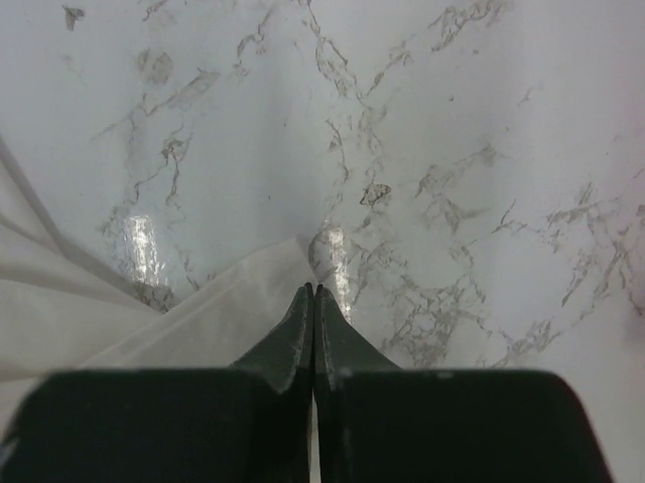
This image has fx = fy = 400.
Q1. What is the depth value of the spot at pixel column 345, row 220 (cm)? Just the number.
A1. 15.8

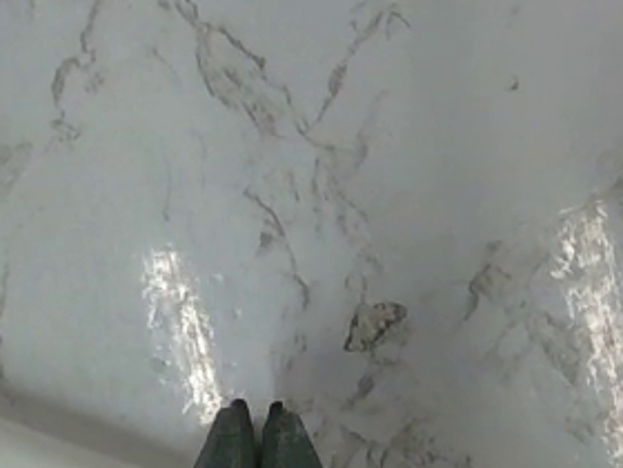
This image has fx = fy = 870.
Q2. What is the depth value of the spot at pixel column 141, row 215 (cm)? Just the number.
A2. 16.8

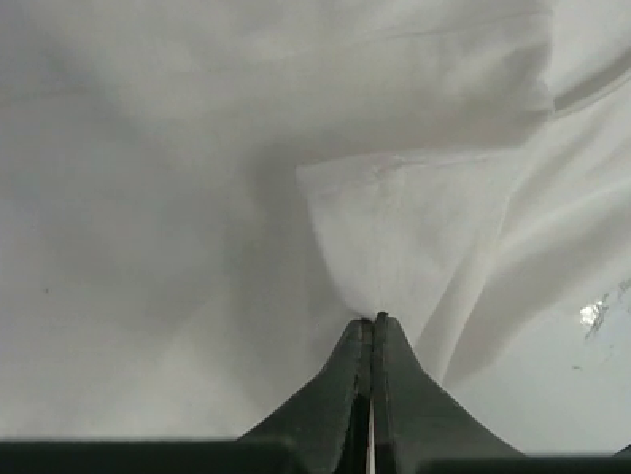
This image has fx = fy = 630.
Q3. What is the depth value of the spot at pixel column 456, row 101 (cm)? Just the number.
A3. 16.2

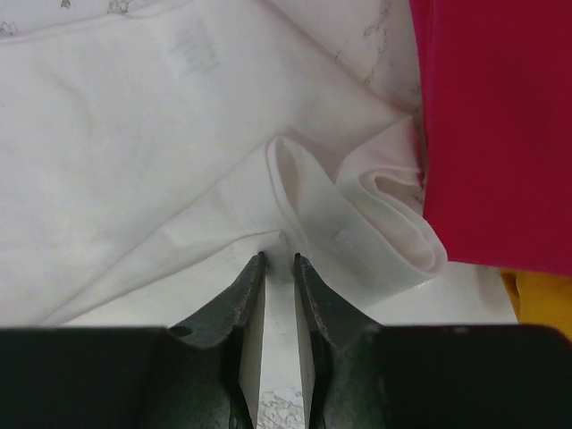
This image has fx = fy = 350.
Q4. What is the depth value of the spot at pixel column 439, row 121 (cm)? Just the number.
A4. 11.0

